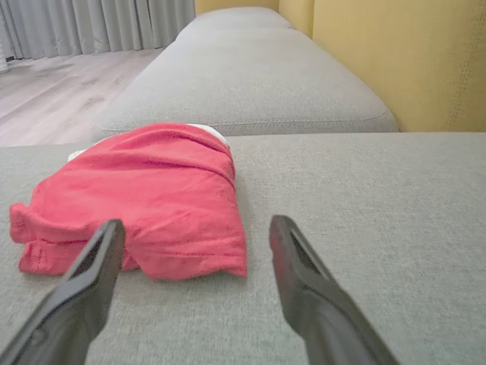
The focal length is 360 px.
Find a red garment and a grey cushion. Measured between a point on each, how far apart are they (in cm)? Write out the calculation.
Red garment: at (150, 180), depth ≈ 26.5 cm
Grey cushion: at (480, 232), depth ≈ 25.5 cm
Offset in the image plane ≈ 24.2 cm
Depth offset = 26.5 - 25.5 = 1.0 cm
Total distance = √(offset in the image plane² + depth offset²) = √(24.2² + 1.0²) = 24.2 cm
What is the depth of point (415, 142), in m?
0.40
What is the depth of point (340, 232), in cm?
26.6
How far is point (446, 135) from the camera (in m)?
0.41
